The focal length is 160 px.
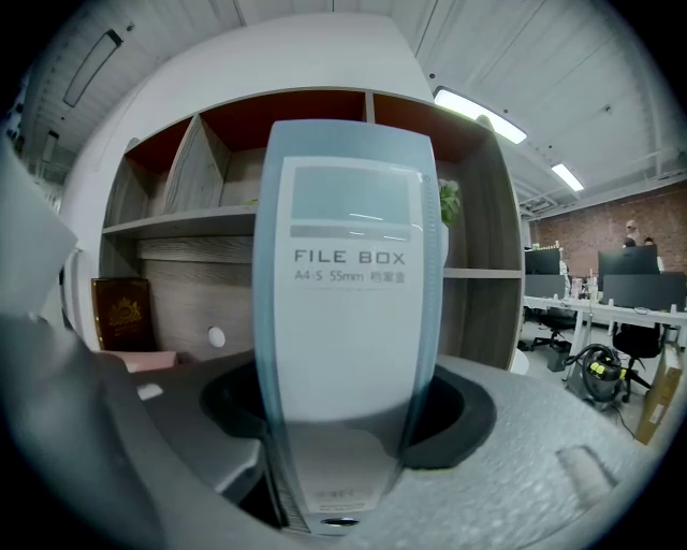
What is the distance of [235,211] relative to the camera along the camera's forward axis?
0.529 ft

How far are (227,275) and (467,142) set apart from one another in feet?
1.86

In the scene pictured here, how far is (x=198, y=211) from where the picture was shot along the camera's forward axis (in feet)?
0.52

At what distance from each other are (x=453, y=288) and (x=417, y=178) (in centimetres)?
33.8

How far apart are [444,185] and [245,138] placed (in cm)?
39.5

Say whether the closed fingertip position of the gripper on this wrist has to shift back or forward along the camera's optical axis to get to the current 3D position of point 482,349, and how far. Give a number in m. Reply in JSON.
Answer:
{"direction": "forward", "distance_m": 0.133}

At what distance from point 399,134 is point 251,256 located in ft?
0.99

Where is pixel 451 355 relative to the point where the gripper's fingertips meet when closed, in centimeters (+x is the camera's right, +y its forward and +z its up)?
(25.3, 19.8, -14.3)

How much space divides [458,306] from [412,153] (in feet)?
1.19

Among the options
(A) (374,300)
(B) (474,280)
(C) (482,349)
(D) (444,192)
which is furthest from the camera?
(B) (474,280)

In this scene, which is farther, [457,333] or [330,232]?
[457,333]

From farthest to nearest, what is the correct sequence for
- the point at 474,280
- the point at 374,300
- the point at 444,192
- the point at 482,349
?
the point at 474,280, the point at 482,349, the point at 444,192, the point at 374,300

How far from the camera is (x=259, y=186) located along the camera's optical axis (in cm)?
29.7

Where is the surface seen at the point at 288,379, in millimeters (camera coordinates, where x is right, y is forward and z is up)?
(-21, 54, -43)

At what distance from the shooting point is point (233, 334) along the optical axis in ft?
0.96

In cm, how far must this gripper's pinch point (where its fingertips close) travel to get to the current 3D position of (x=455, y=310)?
32.5

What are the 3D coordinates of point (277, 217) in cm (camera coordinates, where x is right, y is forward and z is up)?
(-2.4, 5.4, 1.8)

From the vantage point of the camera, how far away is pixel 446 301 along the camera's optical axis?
30.8 cm

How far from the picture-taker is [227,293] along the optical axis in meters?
0.29

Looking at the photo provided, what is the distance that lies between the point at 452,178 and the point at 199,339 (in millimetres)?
709

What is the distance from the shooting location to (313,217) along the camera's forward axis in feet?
0.18

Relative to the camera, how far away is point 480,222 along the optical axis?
26.1cm

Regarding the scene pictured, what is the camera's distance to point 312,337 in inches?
2.12

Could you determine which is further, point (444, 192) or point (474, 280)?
point (474, 280)

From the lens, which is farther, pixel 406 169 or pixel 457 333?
pixel 457 333

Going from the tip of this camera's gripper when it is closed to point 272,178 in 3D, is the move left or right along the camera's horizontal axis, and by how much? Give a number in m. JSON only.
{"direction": "left", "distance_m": 0.020}

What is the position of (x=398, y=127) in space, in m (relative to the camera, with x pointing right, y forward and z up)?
(0.104, 0.239, 0.269)
